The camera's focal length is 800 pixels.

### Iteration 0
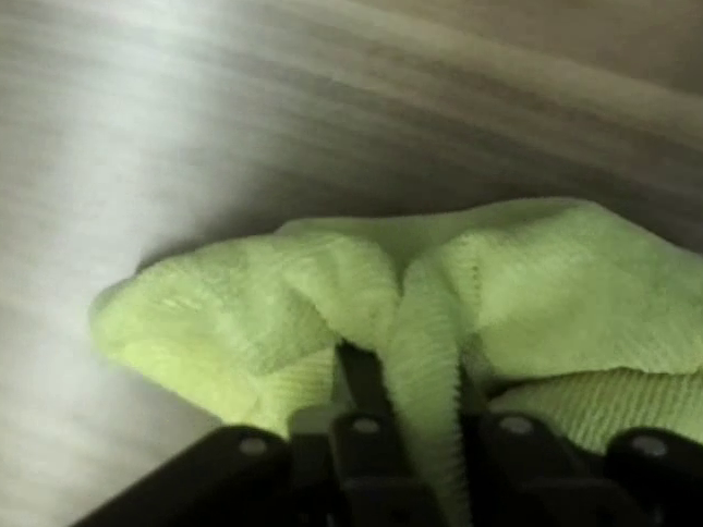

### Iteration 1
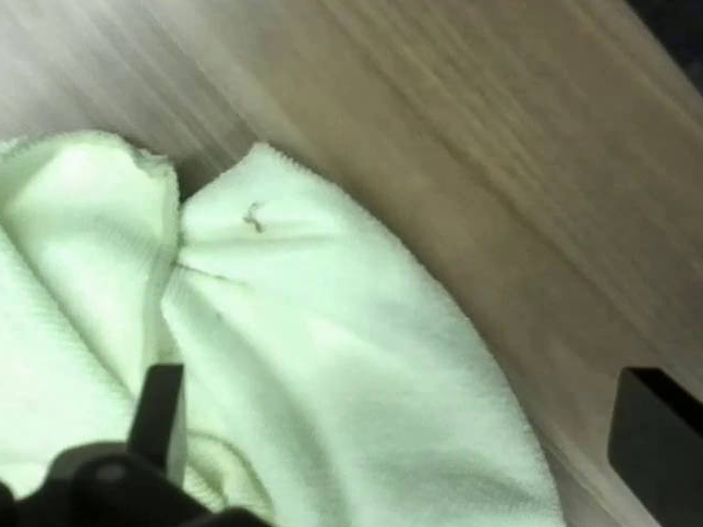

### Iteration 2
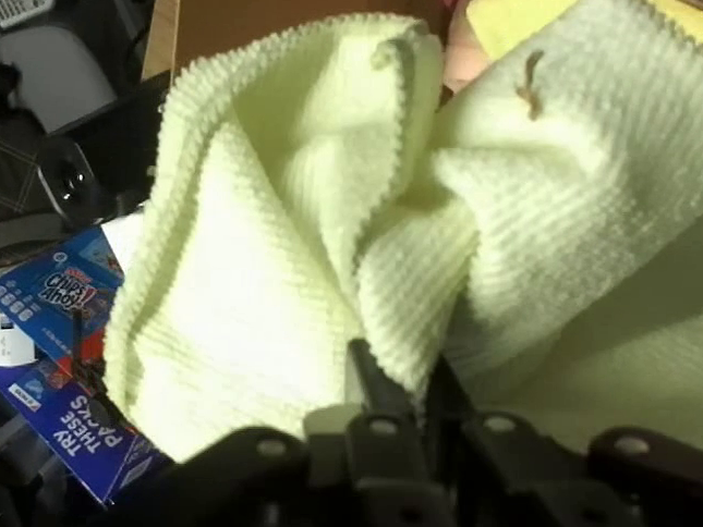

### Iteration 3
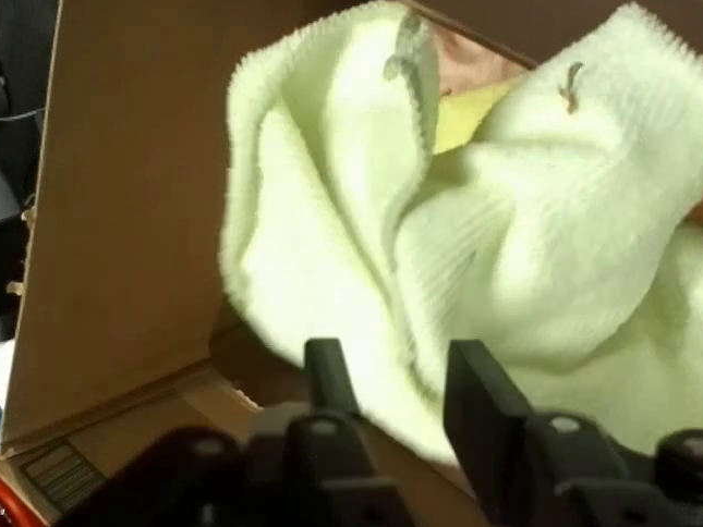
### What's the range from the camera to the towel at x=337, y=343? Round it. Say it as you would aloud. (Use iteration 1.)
Twenty-six centimetres.

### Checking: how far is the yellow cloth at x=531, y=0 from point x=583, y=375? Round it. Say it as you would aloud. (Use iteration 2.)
Thirty-seven centimetres.

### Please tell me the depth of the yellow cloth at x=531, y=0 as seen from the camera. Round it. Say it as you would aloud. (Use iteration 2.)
Forty-nine centimetres.

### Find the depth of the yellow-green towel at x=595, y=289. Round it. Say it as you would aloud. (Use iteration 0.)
Sixteen centimetres.

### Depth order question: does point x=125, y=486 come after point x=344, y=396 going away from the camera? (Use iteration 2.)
Yes.

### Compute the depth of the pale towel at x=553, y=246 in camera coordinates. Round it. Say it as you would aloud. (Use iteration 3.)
Eighteen centimetres.

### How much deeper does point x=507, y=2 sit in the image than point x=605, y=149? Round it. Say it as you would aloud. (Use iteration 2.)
Thirty-five centimetres.

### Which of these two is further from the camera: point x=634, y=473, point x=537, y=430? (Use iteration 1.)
Point x=537, y=430.

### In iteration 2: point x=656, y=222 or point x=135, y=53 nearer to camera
Point x=656, y=222.

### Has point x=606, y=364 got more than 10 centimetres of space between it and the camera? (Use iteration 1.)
Yes.

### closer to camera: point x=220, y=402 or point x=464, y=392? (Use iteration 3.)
Point x=464, y=392.

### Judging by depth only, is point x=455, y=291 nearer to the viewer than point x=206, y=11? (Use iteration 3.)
Yes.

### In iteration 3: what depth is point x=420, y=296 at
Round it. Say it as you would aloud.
Eighteen centimetres.

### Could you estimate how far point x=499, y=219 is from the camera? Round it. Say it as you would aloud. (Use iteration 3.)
Nineteen centimetres.

